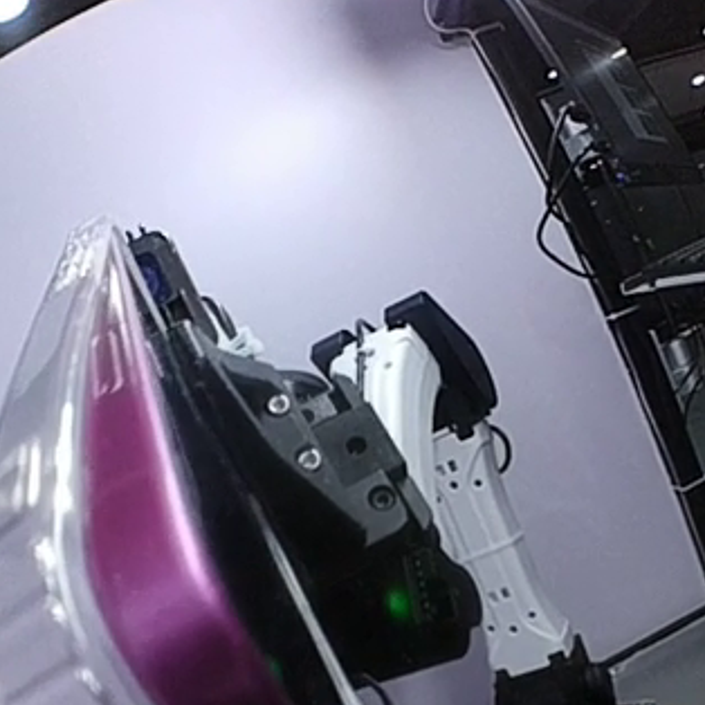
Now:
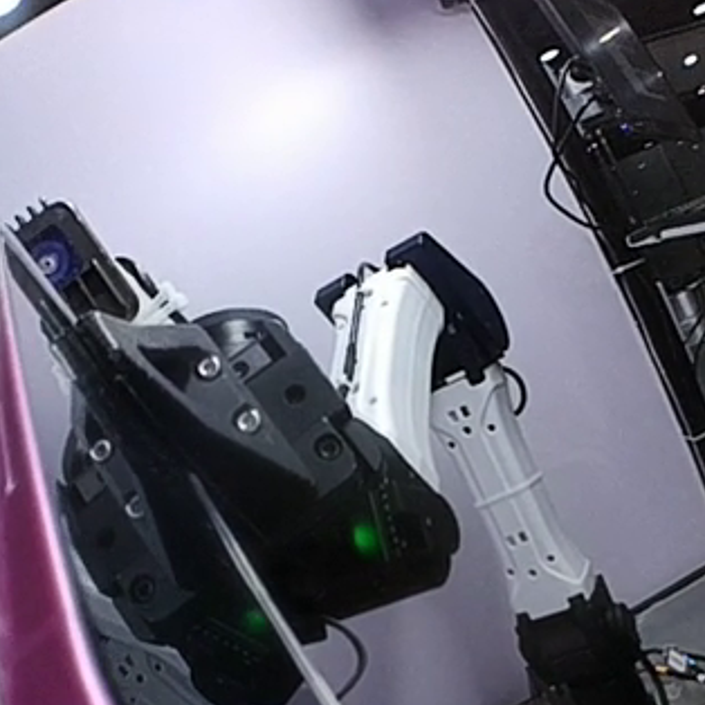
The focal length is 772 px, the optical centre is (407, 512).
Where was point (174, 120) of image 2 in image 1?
[166, 151]
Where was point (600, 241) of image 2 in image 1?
[595, 288]
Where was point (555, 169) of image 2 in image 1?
[549, 218]
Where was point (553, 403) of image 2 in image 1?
[542, 451]
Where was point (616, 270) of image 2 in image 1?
[609, 317]
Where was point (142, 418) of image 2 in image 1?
moved
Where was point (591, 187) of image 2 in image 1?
[587, 234]
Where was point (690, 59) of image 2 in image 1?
[698, 79]
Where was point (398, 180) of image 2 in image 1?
[391, 220]
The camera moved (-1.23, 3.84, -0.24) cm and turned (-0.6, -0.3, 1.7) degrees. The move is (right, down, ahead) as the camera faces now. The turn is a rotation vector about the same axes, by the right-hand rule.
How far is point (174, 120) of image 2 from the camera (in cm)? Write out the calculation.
Match in image 1: (166, 151)
Lens distortion: too large to triangulate
Depth by eye ≈ 72.6 cm
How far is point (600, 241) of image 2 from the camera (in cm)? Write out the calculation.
Match in image 1: (595, 288)
Lens distortion: too large to triangulate
Depth by eye ≈ 78.2 cm
